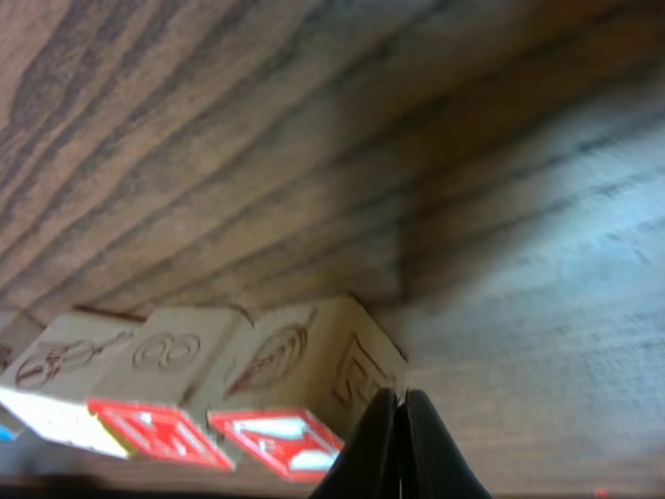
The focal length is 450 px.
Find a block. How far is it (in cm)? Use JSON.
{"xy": [43, 388], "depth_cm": 11.8}
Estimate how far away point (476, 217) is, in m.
0.084
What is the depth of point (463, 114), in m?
0.072
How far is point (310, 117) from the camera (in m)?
0.078
